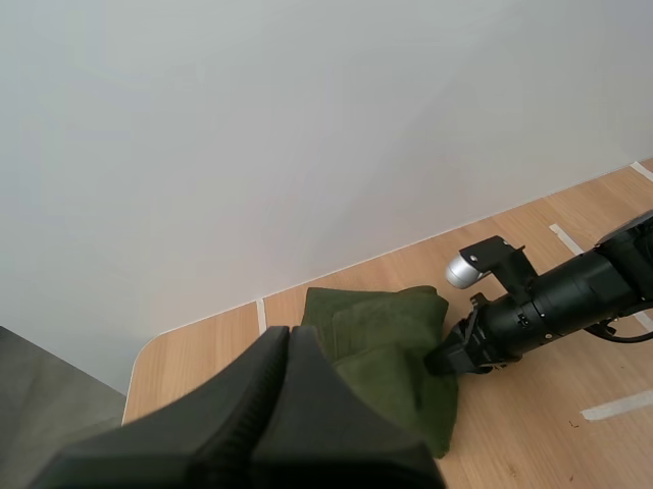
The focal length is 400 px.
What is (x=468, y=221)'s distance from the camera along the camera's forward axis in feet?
1.997

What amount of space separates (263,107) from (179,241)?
0.709ft

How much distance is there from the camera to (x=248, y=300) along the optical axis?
0.627 m

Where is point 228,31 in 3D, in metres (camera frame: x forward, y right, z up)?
(0.360, -0.097, 0.194)

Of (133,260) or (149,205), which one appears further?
(133,260)

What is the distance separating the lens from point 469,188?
56.4cm

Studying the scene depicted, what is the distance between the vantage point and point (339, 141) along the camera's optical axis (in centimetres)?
46.5

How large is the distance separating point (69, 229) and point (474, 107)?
50.5 cm

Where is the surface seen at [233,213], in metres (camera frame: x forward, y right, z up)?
(0.504, -0.128, 0.037)

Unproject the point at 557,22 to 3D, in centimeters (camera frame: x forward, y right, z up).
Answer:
(42.1, 24.0, 23.6)

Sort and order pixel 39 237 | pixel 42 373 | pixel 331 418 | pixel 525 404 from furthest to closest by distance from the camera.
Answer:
pixel 42 373 > pixel 39 237 > pixel 525 404 > pixel 331 418

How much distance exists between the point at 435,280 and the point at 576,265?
0.245 meters

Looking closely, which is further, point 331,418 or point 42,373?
point 42,373

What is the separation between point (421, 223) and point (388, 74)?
239mm

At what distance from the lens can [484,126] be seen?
1.619 ft

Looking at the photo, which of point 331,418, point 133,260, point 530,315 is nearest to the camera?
point 331,418

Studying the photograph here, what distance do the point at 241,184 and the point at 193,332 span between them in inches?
10.99

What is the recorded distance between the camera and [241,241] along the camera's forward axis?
54.0cm

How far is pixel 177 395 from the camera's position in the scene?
0.550 meters

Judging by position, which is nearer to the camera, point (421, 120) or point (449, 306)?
point (421, 120)

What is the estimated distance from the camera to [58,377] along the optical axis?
1.653 metres

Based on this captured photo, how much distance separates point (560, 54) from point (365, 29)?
236 millimetres

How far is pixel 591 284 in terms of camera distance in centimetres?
30.6
